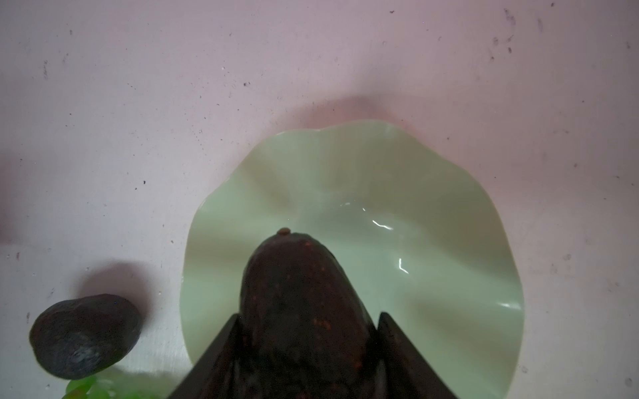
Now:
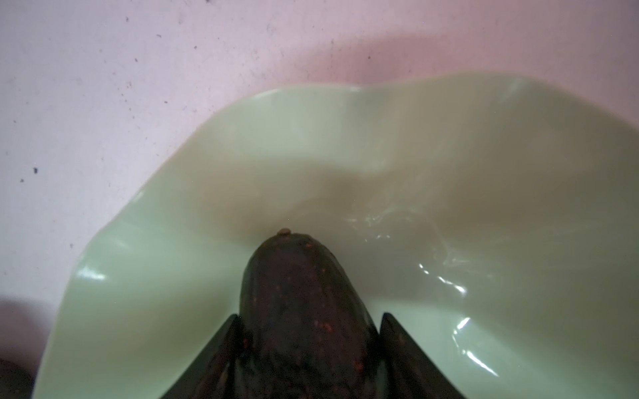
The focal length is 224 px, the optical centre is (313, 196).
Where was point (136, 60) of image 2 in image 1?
[205, 118]
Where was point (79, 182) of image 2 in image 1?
[169, 188]
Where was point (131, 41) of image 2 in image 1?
[202, 107]
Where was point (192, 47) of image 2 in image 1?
[236, 109]
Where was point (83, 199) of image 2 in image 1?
[171, 198]
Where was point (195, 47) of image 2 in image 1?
[238, 109]
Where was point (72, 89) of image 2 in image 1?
[168, 135]
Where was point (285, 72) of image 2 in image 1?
[288, 120]
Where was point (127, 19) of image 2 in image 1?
[200, 96]
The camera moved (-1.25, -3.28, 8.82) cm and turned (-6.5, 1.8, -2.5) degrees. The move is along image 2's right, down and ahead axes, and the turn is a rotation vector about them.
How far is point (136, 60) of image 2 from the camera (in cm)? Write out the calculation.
In image 1: (205, 118)
Lens distortion: small, but non-square pixels can throw off triangulation
Estimated depth ≈ 13.0 cm
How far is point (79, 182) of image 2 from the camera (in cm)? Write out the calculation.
In image 1: (169, 188)
Lens distortion: small
Corrected for the turn = (169, 188) rotated by (6.5, -1.8, 2.5) degrees = (158, 155)
Disparity in x = 158 - 79 = 79 px
Pixels from centre = 158 - 313 = -155 px
Depth = (focal length · move right - pixels from centre · move ahead) / disparity = (224 · (-1.25) - (-155) · 8.82) / 79 = (-280 - (-1367.1)) / 79 = 1087.1 / 79 = 13.8 cm
